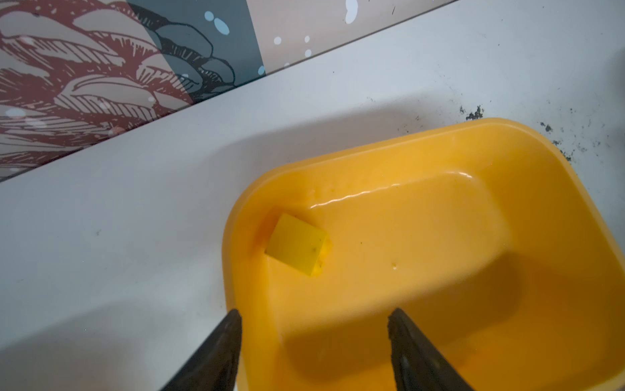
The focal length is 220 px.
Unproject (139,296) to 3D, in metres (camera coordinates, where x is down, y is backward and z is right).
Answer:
(0.078, -0.189, -0.142)

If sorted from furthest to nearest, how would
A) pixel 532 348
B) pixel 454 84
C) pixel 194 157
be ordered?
pixel 454 84
pixel 194 157
pixel 532 348

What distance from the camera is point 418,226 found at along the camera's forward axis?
0.21 metres

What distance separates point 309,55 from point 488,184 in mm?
234

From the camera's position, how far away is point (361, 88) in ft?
0.81

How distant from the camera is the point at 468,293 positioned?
0.633 feet

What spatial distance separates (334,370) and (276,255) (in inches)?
3.76

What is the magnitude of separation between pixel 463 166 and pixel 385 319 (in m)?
0.15

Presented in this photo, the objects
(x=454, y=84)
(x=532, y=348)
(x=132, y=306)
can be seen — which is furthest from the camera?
(x=454, y=84)

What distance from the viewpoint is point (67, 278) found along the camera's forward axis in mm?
191

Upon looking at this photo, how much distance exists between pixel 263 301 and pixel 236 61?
223mm

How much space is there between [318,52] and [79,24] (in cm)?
21.4

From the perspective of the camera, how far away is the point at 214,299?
0.19 meters

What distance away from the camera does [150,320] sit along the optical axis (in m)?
0.18

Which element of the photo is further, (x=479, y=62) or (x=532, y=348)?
(x=479, y=62)

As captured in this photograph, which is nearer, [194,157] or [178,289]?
[178,289]

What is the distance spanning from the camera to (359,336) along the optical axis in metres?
0.18

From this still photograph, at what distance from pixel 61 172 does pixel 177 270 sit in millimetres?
146

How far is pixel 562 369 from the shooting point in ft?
0.45

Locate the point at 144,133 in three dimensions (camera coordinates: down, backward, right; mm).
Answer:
(-58, -227, -168)

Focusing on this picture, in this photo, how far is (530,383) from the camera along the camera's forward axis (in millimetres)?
134

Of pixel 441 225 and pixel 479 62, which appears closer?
pixel 441 225

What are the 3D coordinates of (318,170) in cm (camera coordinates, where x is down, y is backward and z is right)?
(-1.7, -15.7, 0.4)
